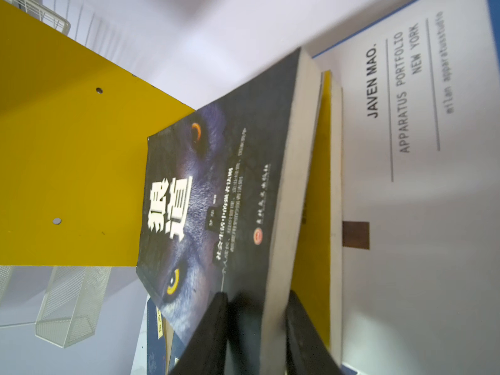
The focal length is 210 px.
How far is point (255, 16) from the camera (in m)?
0.268
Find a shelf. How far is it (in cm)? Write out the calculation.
Location: (37, 162)
Edges: (75, 42), (75, 265)
Size in pixels = 265 - 42 = 223 px
Physical size ~ 20.3 cm
Distance from the camera = focal length * physical size / size in pixels = 210 * 20.3 / 223 = 19.1 cm
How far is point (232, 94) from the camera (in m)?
0.122
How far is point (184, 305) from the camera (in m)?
0.127
